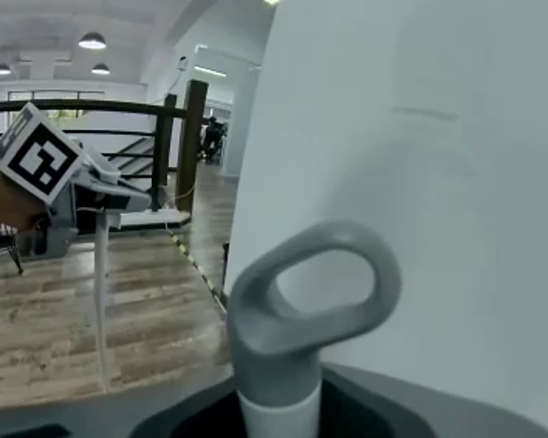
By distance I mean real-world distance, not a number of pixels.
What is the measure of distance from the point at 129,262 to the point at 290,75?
1442mm

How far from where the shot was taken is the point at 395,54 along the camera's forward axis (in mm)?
444

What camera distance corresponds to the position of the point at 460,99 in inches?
13.64

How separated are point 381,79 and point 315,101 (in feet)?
0.715

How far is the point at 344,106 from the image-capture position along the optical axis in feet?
1.877

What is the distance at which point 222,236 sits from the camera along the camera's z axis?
6.887 feet

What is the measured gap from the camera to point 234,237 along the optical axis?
1.091m

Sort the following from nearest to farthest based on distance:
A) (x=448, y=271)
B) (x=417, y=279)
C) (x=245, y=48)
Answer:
(x=448, y=271), (x=417, y=279), (x=245, y=48)

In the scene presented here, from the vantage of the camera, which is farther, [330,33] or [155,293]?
[155,293]

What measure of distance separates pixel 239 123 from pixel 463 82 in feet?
15.347

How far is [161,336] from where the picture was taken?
0.926 metres

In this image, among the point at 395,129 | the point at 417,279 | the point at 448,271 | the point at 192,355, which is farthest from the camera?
the point at 192,355

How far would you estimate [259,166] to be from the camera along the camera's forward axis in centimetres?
90.2

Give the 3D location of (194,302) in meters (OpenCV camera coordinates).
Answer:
(-0.442, 0.451, 1.198)

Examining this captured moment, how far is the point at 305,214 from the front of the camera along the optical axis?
0.700 m

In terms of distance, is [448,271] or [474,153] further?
[448,271]

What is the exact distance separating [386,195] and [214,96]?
4.825m

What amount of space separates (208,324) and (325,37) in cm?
124.9

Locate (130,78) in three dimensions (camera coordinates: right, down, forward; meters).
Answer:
(-3.605, -3.602, 5.047)

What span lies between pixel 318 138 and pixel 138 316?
1.119 metres

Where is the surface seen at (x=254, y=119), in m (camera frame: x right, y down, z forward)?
(-0.080, -0.403, 0.922)

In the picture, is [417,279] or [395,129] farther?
[395,129]

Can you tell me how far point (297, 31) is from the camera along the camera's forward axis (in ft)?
2.295
